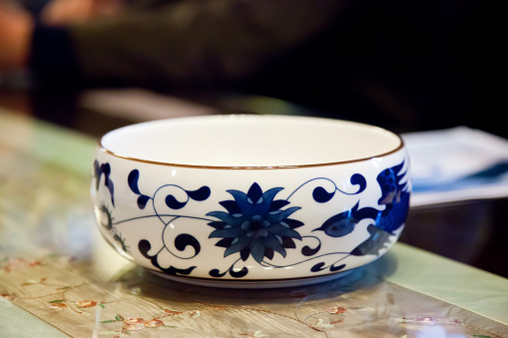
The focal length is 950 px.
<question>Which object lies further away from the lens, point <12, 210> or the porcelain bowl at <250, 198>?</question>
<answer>point <12, 210></answer>
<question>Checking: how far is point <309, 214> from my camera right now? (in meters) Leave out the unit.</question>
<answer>0.38</answer>
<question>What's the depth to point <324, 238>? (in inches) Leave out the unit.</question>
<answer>15</answer>
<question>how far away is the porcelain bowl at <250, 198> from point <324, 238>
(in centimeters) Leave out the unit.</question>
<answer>4</answer>
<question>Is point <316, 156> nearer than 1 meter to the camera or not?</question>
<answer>Yes.</answer>
